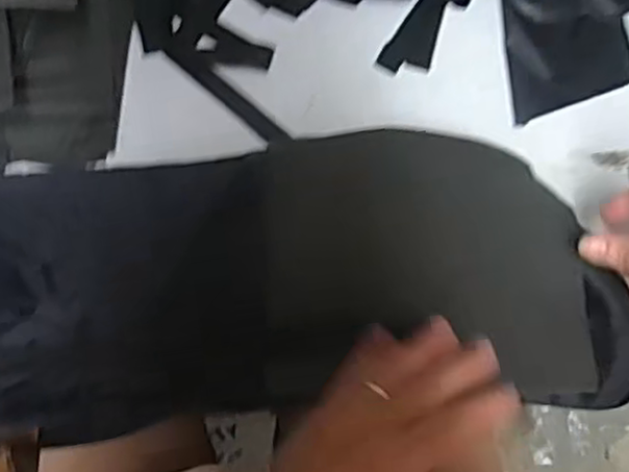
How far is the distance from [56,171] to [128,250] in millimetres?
87

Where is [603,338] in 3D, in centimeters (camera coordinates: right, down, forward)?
(19.2, 6.9, 50.1)

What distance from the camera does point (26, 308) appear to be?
513 millimetres

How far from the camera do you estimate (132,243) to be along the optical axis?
1.727 ft

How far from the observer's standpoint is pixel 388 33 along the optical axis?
0.613 m

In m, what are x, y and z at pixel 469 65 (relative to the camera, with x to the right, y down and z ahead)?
(0.125, -0.139, 0.617)

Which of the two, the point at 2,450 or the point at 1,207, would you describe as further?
the point at 2,450

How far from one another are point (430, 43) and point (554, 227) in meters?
0.186

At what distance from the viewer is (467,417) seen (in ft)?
1.247

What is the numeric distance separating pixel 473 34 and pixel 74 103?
1.075 feet

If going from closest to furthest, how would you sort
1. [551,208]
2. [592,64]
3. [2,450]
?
[551,208], [592,64], [2,450]

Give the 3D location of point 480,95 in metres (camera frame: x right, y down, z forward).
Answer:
(0.134, -0.113, 0.612)

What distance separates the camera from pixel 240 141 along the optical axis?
57.3 cm

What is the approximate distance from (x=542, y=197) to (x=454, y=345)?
192 mm

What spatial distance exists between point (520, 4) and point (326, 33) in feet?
0.518

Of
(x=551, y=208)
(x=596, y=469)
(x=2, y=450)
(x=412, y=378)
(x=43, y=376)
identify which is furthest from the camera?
(x=596, y=469)

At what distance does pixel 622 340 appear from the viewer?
50.3 cm

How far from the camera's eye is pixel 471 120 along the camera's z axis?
0.605 metres

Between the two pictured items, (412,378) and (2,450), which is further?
(2,450)

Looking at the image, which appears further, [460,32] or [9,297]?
[460,32]

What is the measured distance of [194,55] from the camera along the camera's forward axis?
59.5 cm

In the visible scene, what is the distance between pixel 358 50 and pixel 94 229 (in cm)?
25.9

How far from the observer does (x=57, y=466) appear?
1.856 ft
